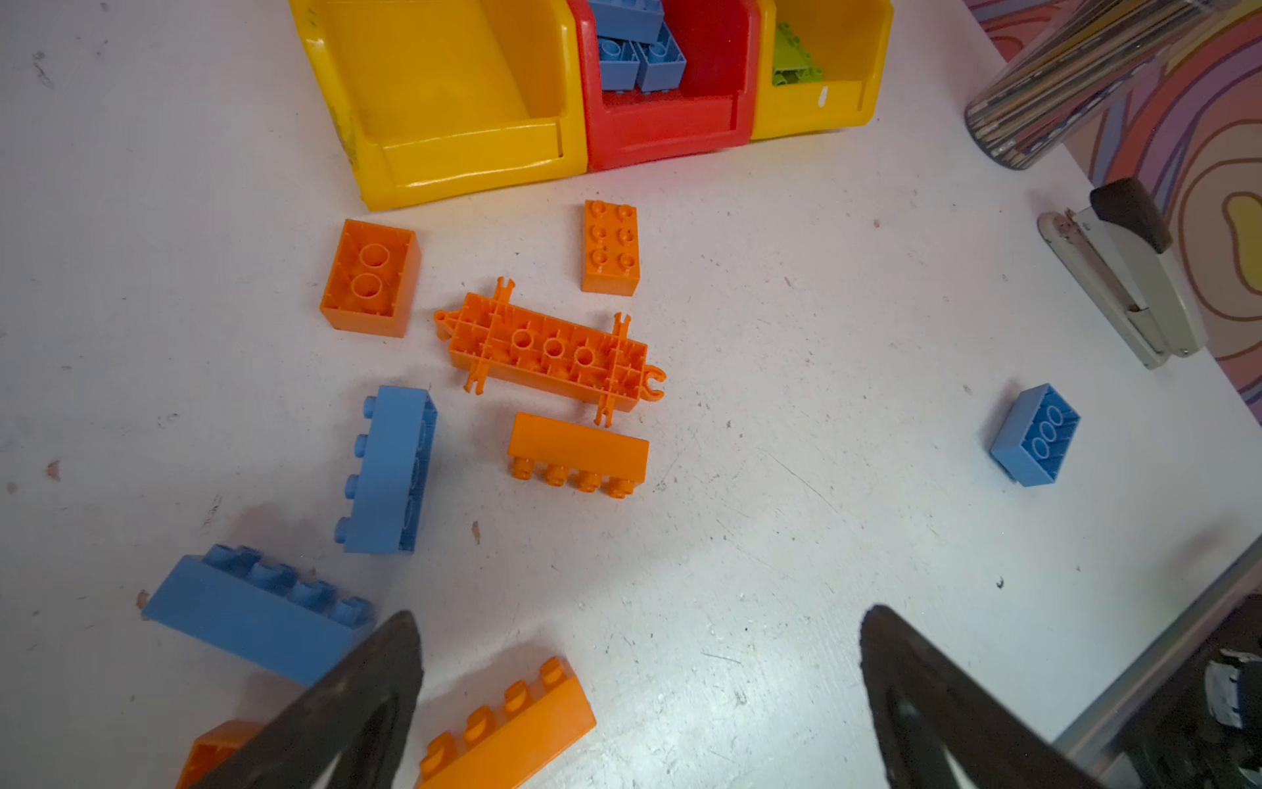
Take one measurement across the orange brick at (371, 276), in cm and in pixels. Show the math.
Actual size ≈ 5.2 cm
Endpoints: (360, 332), (382, 226)
Size in pixels = √((382 - 360)² + (332 - 226)²) = 108 px
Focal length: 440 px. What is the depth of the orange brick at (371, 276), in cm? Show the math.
Depth = focal length × actual size / size in pixels = 440 × 5.2 / 108 = 21.2 cm
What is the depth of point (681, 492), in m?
0.242
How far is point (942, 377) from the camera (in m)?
0.320
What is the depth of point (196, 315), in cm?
20.8
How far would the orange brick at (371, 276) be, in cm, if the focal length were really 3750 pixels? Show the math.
Depth = focal length × actual size / size in pixels = 3750 × 5.2 / 108 = 180.6 cm
